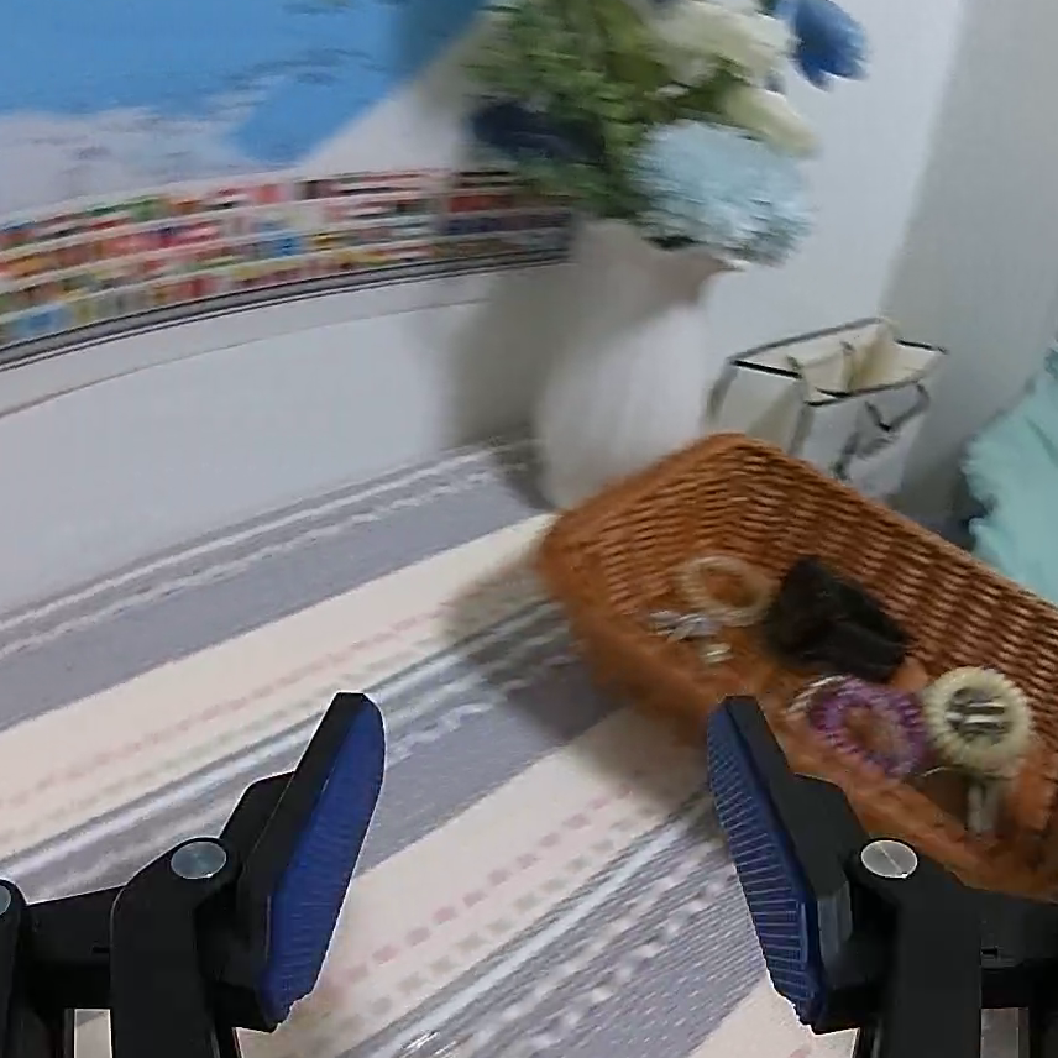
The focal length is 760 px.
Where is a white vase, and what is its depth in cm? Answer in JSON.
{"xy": [627, 382], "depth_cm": 37.8}
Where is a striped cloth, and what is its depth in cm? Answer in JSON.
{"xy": [544, 900], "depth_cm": 24.6}
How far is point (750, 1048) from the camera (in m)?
0.20
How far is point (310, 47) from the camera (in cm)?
26.6
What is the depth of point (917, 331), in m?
0.82
